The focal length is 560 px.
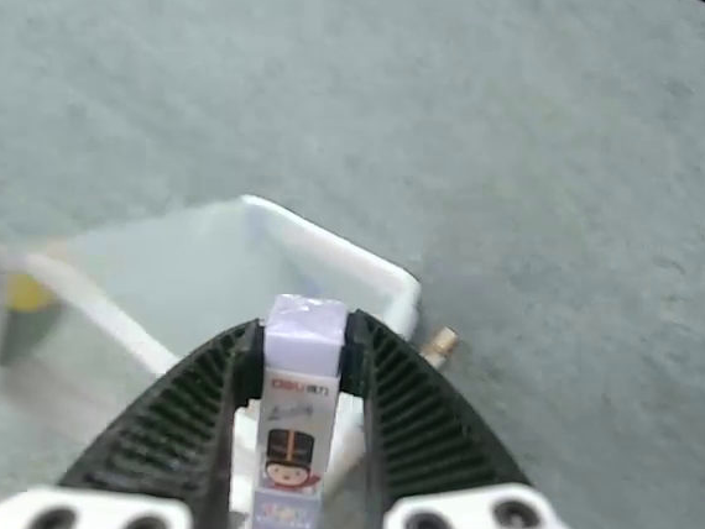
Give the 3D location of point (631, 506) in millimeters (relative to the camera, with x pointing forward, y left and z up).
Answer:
(305, -147, -128)

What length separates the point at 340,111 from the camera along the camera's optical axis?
0.375 meters

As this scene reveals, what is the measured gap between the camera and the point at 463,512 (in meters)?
0.076

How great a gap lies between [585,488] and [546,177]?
181 mm

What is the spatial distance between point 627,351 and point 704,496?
0.268 feet

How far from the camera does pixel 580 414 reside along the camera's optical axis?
318 mm

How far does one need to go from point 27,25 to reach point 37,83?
0.175ft

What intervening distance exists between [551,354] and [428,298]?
0.248 ft

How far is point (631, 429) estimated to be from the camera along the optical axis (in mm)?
314

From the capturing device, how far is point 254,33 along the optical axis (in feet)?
1.298

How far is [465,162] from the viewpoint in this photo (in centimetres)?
36.1

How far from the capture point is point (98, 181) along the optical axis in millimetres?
374

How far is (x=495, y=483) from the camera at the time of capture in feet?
0.284

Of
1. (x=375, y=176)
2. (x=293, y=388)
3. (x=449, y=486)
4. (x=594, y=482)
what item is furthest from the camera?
(x=375, y=176)

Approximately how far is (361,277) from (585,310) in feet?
0.431

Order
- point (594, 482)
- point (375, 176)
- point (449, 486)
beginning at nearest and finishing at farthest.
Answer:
point (449, 486) → point (594, 482) → point (375, 176)

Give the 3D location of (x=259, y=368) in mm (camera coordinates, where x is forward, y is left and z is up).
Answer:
(125, 21, -23)

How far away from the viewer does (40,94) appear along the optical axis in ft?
1.294

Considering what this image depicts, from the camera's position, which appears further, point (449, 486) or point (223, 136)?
point (223, 136)

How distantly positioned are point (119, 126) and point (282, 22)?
13.6 cm

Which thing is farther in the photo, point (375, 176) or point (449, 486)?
point (375, 176)

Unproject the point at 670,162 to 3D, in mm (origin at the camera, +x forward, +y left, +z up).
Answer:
(352, -197, 63)

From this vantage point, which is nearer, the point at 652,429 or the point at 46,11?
the point at 652,429
